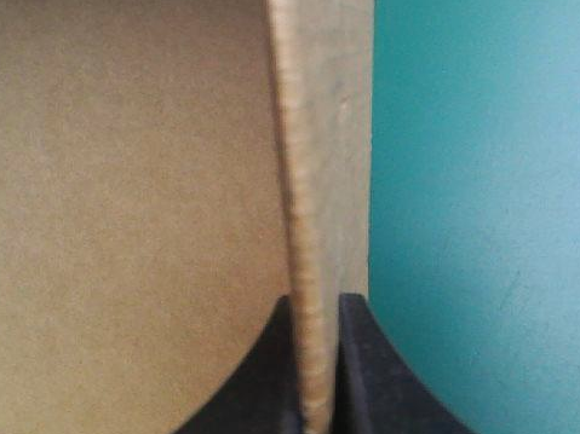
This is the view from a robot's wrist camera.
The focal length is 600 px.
Question: In terms of distance to the camera, which is greater: pixel (550, 299) or pixel (477, 56)?
Answer: pixel (477, 56)

Question: Is it more than 600mm from the camera to pixel (475, 306)?
Answer: nope

Question: How far away from the viewer does pixel (574, 311) sit? I need it in mm.
Answer: 351mm

Question: Does pixel (557, 290) fall at a range of less than 200mm from the camera?
Answer: nope

Question: Quick check: how far is pixel (557, 290) from pixel (309, 285)? I need it in mm.
Answer: 311mm

Question: Which is nearer to the camera, would you say: pixel (309, 285) or pixel (495, 64)?
Answer: pixel (309, 285)

